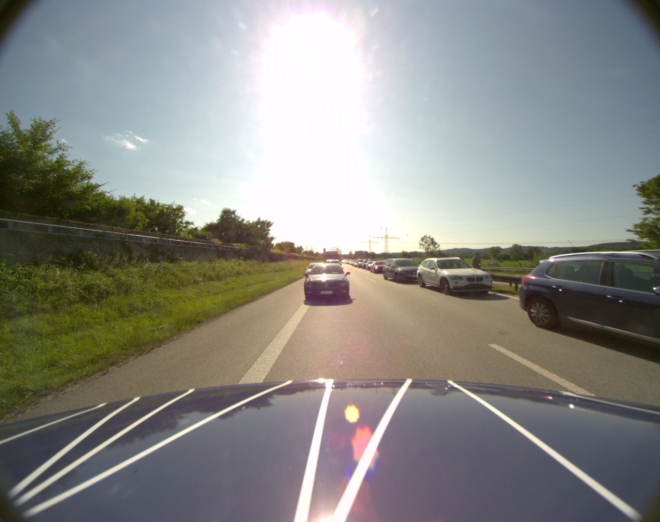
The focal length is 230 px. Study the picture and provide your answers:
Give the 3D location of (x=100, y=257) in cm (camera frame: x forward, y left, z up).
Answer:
(864, 859, 22)

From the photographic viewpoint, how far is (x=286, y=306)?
28.6 feet

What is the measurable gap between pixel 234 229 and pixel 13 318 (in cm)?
1847

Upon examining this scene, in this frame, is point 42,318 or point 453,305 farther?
point 453,305

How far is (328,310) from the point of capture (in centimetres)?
799

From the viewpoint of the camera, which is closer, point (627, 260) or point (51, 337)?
point (627, 260)

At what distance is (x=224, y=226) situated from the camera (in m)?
23.6

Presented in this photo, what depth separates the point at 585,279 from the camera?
14.6 ft

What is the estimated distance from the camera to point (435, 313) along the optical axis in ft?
22.7

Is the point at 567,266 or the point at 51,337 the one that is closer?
the point at 567,266

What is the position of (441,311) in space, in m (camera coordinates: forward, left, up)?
(7.45, -3.54, -1.53)

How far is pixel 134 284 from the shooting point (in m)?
8.62

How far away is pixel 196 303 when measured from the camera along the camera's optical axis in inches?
387

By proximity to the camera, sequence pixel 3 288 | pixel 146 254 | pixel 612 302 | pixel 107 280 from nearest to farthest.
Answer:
pixel 612 302, pixel 3 288, pixel 107 280, pixel 146 254

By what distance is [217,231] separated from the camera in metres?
23.1

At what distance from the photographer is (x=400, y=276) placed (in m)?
14.8

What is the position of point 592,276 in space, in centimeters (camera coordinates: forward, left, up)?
(434, -489, -25)

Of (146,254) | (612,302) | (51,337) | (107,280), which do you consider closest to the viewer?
(612,302)

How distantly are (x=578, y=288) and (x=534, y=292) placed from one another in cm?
66

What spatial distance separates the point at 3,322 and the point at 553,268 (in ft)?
38.5

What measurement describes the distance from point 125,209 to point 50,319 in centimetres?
667

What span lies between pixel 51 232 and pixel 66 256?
824mm

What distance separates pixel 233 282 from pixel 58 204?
8278 millimetres
